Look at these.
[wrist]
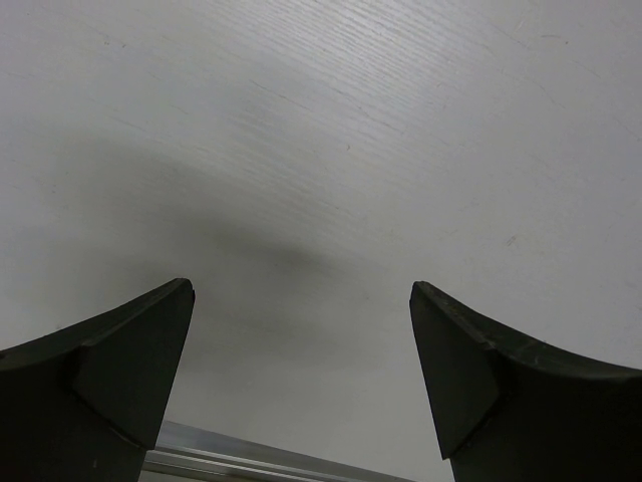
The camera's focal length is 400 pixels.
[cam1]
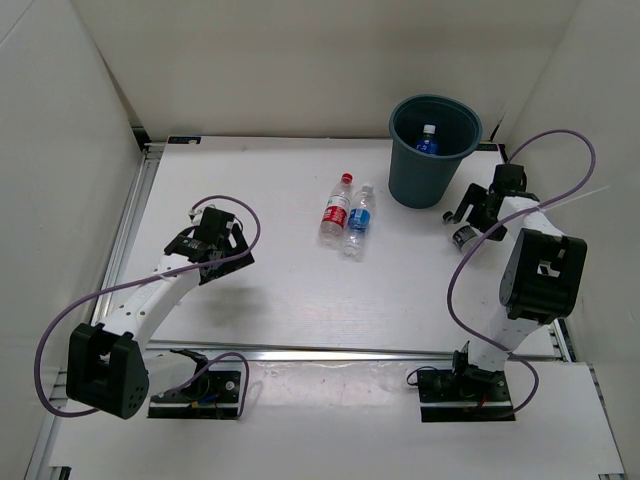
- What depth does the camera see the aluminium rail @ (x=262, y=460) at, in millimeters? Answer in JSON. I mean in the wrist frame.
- {"result_mm": 287}
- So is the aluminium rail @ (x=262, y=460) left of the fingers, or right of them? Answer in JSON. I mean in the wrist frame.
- {"result": "left"}
